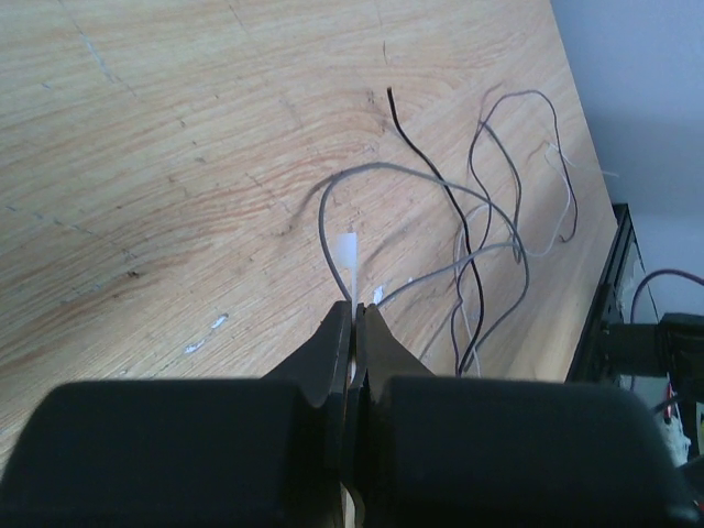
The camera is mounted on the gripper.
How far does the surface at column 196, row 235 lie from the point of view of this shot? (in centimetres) It's roughly 18.9 cm from the lens.
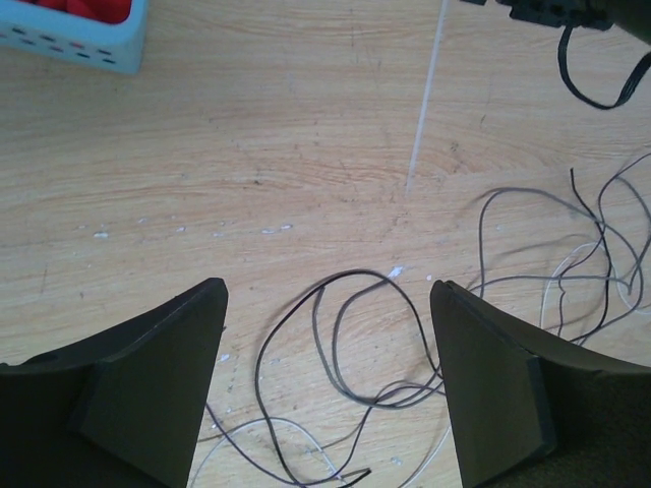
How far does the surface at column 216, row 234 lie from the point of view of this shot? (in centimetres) It's roughly 30.2 cm from the lens.
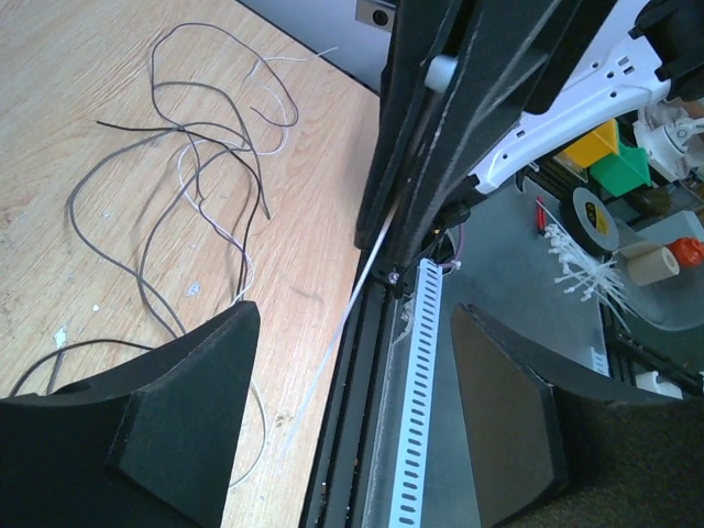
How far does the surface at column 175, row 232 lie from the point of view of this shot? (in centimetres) It's roughly 43.8 cm from the lens.
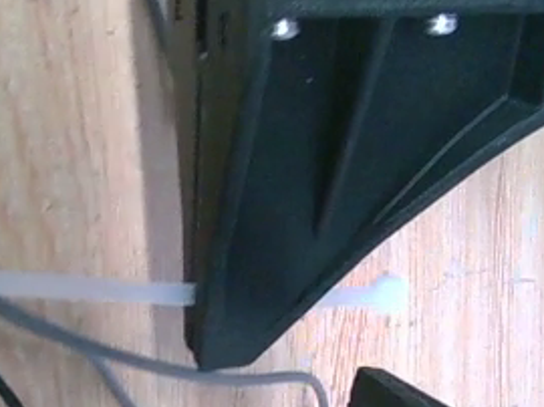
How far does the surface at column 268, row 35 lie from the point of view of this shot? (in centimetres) It's roughly 12.9 cm from the lens.
